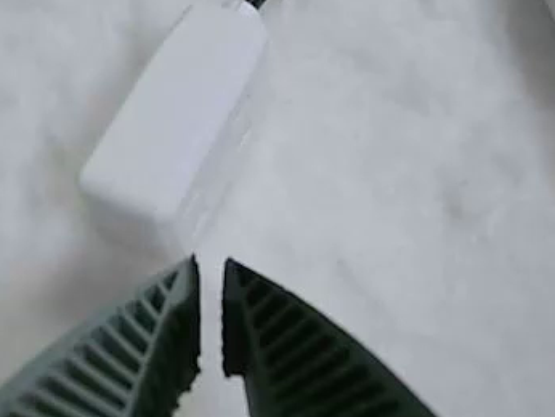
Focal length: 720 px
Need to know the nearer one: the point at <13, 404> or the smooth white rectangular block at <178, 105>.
the point at <13, 404>

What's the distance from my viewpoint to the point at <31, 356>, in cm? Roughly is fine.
16 cm

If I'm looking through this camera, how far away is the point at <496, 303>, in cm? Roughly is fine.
15 cm

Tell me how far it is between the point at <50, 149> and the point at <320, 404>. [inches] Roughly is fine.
4 in

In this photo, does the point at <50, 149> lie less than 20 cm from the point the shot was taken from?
yep

